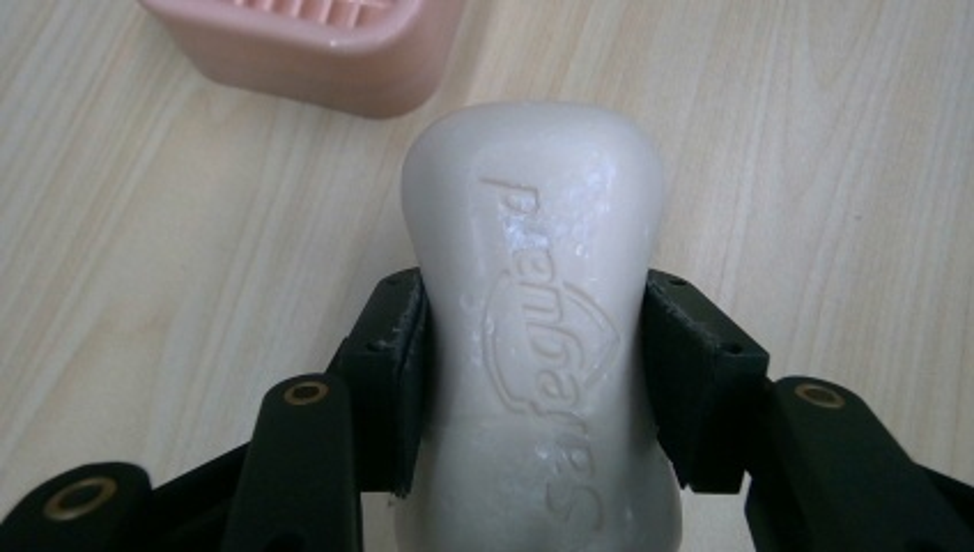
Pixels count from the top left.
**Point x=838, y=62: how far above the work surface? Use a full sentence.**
Relative to the work surface, the height of point x=838, y=62 is 0.0 centimeters.

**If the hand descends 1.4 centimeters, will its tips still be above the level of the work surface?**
yep

